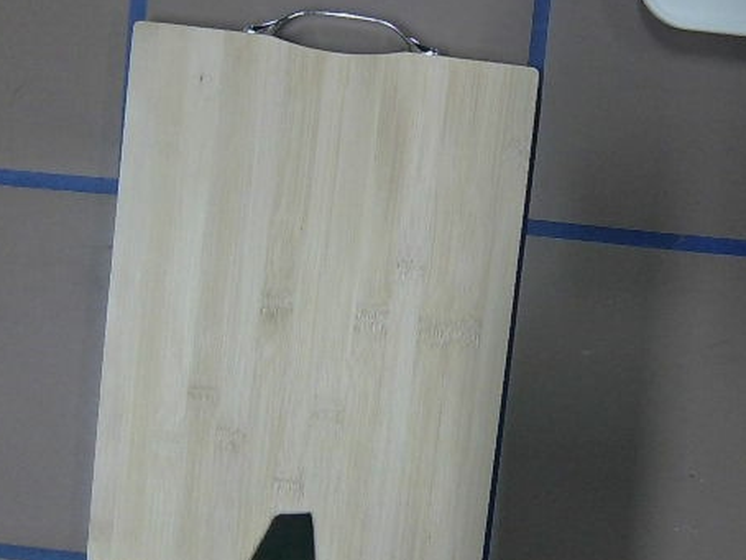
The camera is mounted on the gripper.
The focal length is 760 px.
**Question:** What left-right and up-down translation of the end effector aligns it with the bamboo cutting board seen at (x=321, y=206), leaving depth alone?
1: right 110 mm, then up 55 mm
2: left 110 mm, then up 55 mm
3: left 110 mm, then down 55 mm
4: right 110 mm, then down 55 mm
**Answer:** 2

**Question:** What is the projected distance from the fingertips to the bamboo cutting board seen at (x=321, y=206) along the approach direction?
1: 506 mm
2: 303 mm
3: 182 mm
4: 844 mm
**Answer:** 2

